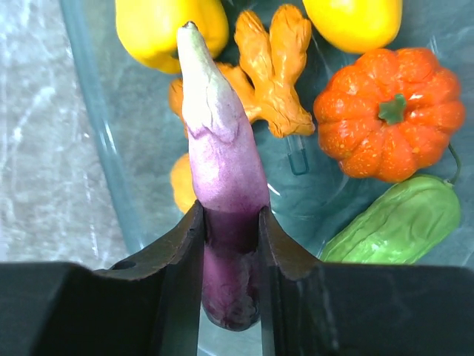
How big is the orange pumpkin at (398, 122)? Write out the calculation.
True span: about 7.5 cm
Edge pixels: (343, 67), (437, 161)
Span in pixels = sqrt((437 - 343)^2 + (161 - 67)^2) = 133 px
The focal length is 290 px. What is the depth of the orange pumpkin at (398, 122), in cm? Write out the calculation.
Distance from the camera = focal length * true span / span in pixels = 290 * 7.5 / 133 = 16.4 cm
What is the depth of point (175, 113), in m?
0.252
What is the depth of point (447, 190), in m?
0.169
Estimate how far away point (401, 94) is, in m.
0.151
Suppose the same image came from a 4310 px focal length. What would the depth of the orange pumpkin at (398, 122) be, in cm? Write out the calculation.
Distance from the camera = focal length * true span / span in pixels = 4310 * 7.5 / 133 = 243.0 cm
